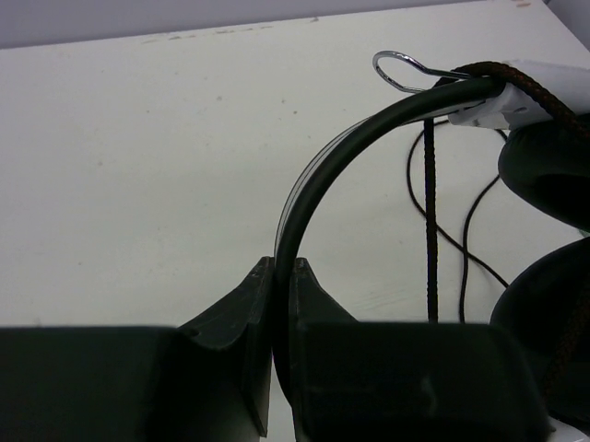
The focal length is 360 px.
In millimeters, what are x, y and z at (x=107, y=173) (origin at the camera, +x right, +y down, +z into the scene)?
(-233, -64, 437)

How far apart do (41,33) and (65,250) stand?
358 mm

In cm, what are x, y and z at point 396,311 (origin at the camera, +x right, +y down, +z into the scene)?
(10.5, 9.1, 38.0)

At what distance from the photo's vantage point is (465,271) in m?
0.403

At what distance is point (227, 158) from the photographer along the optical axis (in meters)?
0.458

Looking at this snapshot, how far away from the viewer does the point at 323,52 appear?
0.561 meters

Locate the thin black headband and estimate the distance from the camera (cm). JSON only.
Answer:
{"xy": [318, 175], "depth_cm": 12.0}

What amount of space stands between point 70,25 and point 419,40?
0.541 metres

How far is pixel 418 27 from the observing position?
0.609 m

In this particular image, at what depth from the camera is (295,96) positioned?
20.26 inches

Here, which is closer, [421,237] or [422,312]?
[422,312]

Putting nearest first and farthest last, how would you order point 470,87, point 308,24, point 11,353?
point 11,353 < point 470,87 < point 308,24

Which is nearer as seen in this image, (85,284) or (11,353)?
(11,353)

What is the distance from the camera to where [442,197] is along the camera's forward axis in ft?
1.474

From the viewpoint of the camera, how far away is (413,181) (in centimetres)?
45.7

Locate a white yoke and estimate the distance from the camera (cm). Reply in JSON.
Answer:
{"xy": [516, 106], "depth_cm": 11.9}

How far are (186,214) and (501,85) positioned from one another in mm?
361

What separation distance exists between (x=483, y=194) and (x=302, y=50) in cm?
34.5

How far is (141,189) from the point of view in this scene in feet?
1.411
